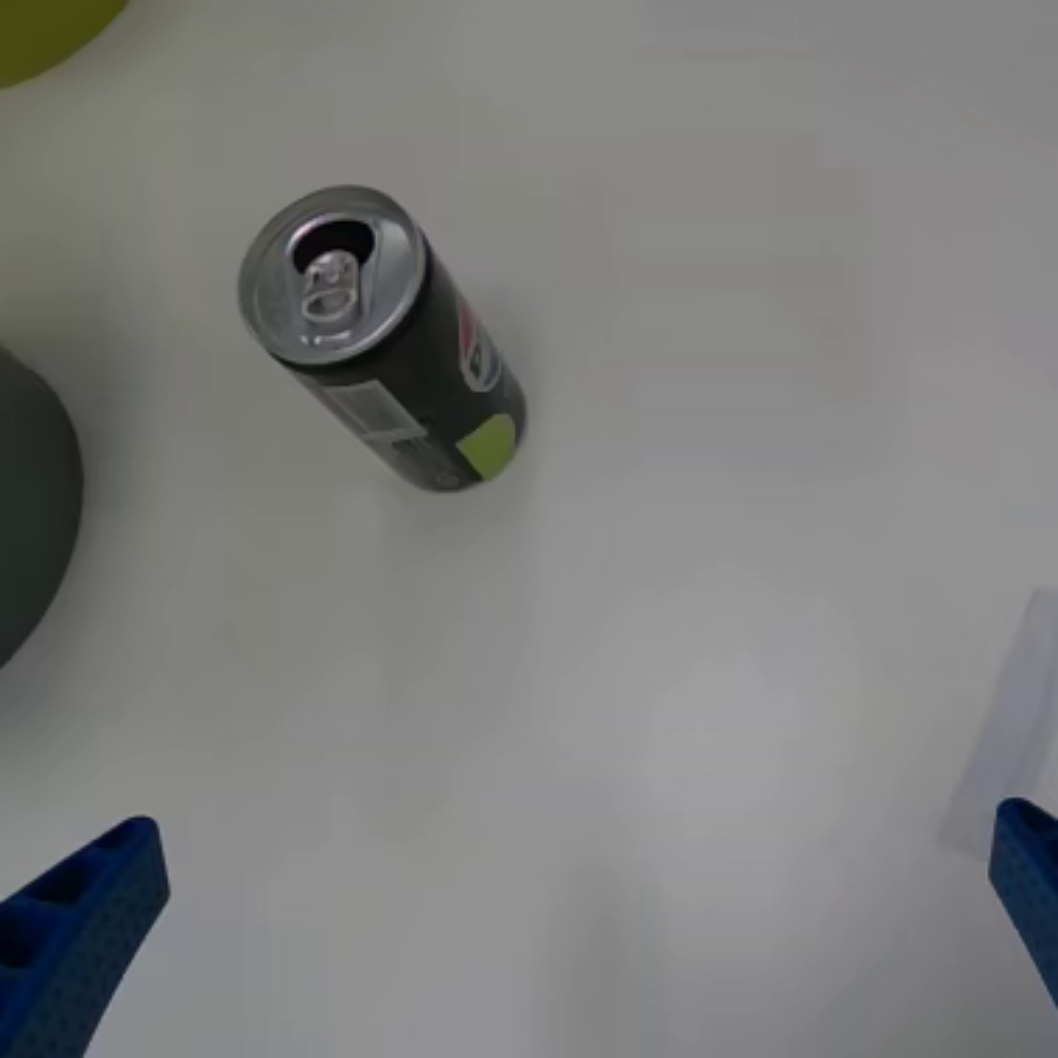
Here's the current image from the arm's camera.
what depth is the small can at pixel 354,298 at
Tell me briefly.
About 28.4 cm from the camera.
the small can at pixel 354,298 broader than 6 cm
no
